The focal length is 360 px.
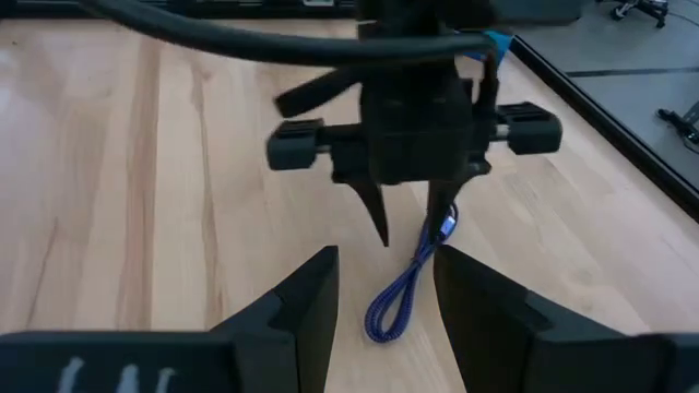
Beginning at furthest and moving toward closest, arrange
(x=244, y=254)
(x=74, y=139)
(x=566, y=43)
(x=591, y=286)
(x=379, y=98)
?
(x=566, y=43) → (x=74, y=139) → (x=591, y=286) → (x=244, y=254) → (x=379, y=98)

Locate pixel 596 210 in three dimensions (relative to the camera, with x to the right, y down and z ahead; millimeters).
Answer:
(260, 12, 371)

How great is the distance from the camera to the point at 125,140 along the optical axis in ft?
1.13

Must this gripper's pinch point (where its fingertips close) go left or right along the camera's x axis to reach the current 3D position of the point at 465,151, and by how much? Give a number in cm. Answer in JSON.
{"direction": "right", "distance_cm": 4.4}

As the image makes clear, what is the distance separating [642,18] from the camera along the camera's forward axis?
121.45 inches

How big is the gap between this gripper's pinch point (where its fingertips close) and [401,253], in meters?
0.20

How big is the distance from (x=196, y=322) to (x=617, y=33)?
3.66m

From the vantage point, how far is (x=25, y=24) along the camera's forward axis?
0.45 metres

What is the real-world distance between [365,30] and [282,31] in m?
0.37

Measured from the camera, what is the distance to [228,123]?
0.38 metres

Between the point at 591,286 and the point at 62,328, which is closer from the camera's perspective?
the point at 62,328

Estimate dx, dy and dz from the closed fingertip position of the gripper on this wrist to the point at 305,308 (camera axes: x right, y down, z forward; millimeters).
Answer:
(-19, 2, -43)

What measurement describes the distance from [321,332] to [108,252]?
26.1 centimetres

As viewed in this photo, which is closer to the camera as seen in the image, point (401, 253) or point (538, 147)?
point (538, 147)

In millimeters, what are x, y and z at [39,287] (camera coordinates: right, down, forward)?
(-216, 62, 245)

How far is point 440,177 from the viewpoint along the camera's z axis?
0.18 metres

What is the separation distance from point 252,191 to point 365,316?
5.94 inches

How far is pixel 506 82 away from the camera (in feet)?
1.69

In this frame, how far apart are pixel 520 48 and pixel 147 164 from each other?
22.20 inches

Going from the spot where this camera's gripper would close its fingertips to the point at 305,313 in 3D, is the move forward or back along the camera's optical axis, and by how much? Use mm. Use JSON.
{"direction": "back", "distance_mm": 45}

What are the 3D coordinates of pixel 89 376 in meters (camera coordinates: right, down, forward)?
(-0.028, 0.019, 0.037)

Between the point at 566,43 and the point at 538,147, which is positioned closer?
the point at 538,147

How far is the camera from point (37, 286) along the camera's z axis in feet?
0.81

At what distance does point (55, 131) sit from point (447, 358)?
0.41 m

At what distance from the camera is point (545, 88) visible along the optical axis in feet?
1.70

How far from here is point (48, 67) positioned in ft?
1.31

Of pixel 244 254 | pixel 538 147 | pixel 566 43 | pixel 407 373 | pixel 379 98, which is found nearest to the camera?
pixel 379 98
